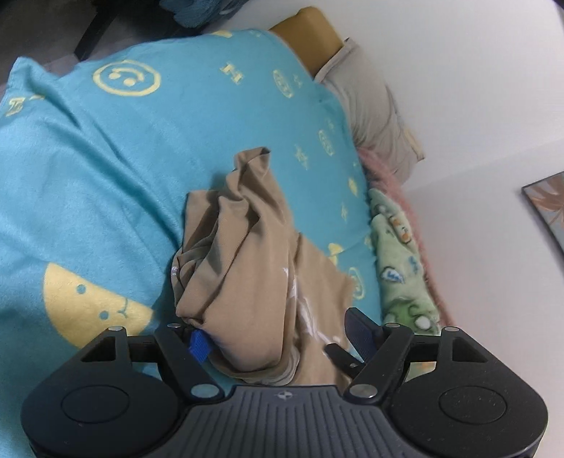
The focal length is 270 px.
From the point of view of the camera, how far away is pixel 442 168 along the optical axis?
128.3cm

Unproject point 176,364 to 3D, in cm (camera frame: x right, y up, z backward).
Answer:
(-3.2, -4.0, -6.9)

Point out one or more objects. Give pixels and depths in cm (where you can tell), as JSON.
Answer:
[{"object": "sheet", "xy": [84, 183], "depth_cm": 14.9}, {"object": "shirt", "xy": [239, 256]}, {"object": "grey pillow", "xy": [373, 104], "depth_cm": 95.1}, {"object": "green cartoon blanket", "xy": [398, 271], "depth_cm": 72.5}]

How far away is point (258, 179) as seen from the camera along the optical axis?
8.60 inches

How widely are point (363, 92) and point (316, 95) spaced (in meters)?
0.247

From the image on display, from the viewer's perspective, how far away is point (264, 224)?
19.0cm

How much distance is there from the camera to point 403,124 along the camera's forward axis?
1081mm

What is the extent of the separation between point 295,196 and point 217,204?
0.215m

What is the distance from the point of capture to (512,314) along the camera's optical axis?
67.1 cm

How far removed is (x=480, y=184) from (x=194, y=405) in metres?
1.542

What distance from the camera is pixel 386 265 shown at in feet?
2.394

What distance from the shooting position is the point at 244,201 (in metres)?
0.206

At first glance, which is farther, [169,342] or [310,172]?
[310,172]

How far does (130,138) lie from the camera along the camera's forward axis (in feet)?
0.643

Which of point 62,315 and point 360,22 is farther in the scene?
point 360,22

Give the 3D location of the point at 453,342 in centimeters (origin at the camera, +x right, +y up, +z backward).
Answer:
(6.1, -3.9, -7.5)

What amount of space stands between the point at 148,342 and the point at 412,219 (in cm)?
98.8

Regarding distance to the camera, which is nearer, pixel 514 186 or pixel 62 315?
pixel 62 315
